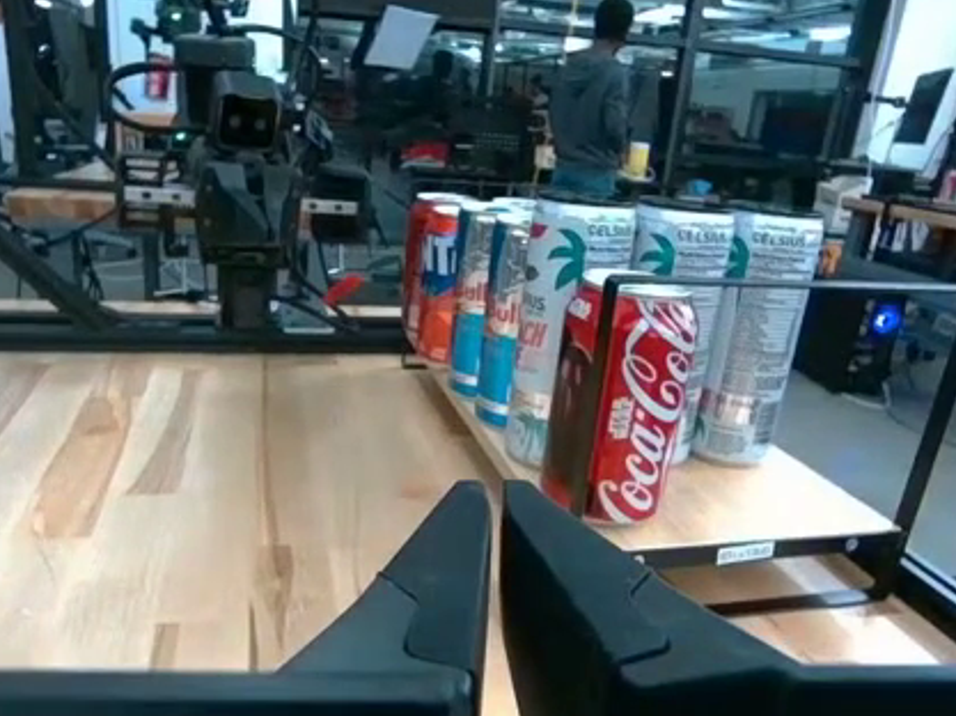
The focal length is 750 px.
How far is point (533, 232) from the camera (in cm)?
40.6
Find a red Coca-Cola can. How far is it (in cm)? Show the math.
Pixel: (633, 423)
Edges: (606, 523), (642, 284)
Apparent size = √((642 − 606)² + (523 − 284)²) = 242 px
Physical size ≈ 12.1 cm
Distance = focal length × physical size ÷ apparent size = 750 × 12.1 ÷ 242 = 37.5 cm
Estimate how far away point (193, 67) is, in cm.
54.5
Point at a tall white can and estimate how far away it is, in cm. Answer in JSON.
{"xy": [684, 228], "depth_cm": 39.6}
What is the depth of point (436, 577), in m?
0.074
